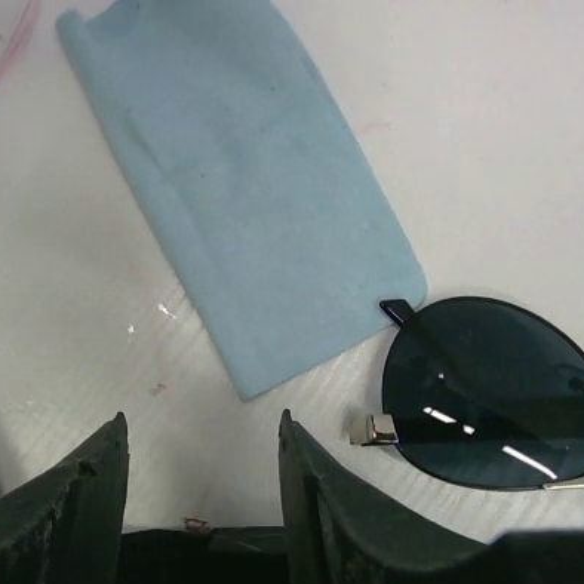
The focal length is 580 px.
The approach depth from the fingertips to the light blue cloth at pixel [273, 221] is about 7 cm.
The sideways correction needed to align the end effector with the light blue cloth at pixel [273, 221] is 2 cm right.
